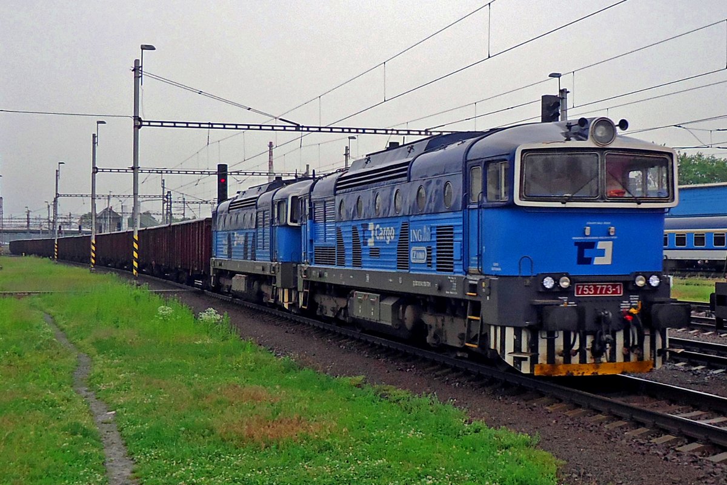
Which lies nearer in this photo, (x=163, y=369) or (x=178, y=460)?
(x=178, y=460)

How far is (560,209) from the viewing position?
36.0 ft

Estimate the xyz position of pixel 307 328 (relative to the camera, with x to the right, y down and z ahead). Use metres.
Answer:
(-1.50, 2.30, 20.14)

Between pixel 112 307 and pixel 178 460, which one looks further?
pixel 112 307

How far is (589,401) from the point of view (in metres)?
10.2

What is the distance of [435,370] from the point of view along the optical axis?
43.7 feet

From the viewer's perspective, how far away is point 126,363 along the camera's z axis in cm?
1427

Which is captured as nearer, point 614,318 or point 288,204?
point 614,318

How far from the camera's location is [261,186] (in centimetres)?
2661

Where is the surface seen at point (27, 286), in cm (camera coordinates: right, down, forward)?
(-1603, 211, 3597)

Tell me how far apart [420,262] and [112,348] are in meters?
7.21

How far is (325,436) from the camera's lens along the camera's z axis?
28.3ft

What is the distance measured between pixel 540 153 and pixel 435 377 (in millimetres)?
4309

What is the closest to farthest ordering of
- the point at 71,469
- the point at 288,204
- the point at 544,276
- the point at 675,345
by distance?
the point at 71,469, the point at 544,276, the point at 675,345, the point at 288,204

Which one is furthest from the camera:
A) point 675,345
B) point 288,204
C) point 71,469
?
point 288,204

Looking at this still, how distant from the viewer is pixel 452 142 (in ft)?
45.6

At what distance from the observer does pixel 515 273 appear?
10836 millimetres

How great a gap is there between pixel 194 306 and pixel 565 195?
60.6 ft

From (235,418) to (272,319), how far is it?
43.5 ft

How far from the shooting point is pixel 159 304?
78.1 ft

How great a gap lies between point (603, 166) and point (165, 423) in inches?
279

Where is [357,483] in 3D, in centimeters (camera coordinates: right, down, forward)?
(-5, 227, 709)

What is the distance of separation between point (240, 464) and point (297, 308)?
549 inches
